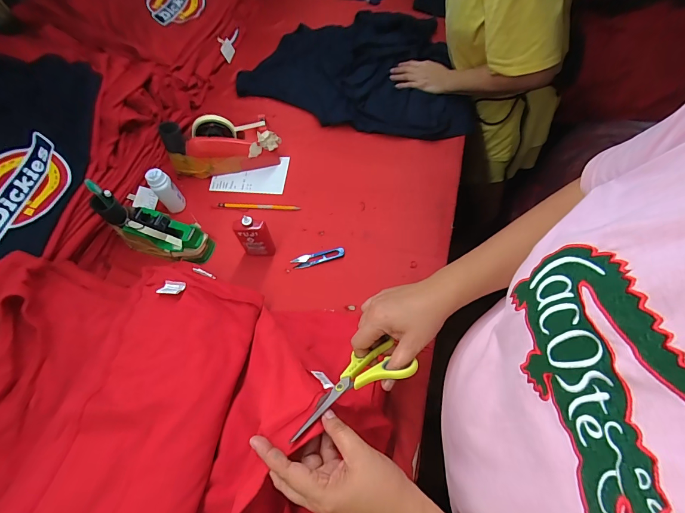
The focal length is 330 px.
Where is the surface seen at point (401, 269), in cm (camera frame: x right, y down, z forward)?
(11.2, 2.6, 64.2)

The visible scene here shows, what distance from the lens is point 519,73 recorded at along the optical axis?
695mm

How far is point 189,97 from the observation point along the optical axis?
837 millimetres

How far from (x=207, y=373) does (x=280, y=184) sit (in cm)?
42.5

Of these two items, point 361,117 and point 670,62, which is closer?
point 361,117

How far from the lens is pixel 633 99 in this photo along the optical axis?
1.123m

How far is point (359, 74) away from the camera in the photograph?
90.5cm

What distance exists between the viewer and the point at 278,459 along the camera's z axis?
0.331 m

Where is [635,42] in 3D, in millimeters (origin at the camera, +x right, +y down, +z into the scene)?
(1000, -730, 1139)

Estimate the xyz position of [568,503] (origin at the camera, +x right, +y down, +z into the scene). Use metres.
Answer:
(0.138, 0.150, 0.204)

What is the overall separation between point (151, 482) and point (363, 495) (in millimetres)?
275

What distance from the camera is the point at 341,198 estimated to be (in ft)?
2.359

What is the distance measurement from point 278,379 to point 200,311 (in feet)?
0.585

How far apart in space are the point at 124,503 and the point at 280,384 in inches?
8.77

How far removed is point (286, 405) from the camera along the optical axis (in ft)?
1.268

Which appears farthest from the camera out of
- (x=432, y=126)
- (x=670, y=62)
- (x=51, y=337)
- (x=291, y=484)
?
(x=670, y=62)

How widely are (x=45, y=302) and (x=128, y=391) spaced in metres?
0.228

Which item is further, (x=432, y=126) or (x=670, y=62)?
(x=670, y=62)

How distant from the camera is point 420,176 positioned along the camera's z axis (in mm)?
753

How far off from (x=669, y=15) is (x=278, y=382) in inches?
70.05

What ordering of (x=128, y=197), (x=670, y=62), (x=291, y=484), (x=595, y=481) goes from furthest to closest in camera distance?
(x=670, y=62)
(x=128, y=197)
(x=291, y=484)
(x=595, y=481)

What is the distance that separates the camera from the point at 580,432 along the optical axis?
21.1cm
